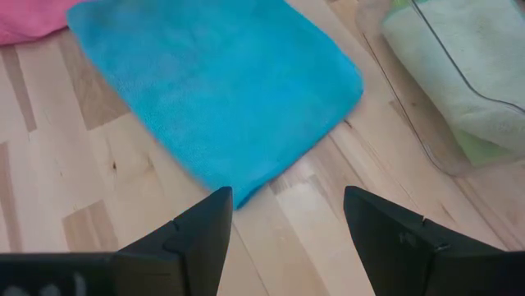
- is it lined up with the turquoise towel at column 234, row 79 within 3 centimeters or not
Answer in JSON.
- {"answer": false}
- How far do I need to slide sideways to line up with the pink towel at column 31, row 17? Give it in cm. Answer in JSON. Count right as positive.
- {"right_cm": -28.0}
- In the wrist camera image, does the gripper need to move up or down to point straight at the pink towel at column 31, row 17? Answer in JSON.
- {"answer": "up"}
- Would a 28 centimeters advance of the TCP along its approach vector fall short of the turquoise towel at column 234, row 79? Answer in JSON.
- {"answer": false}
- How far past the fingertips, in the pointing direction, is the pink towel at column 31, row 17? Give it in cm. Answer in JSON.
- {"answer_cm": 24.4}
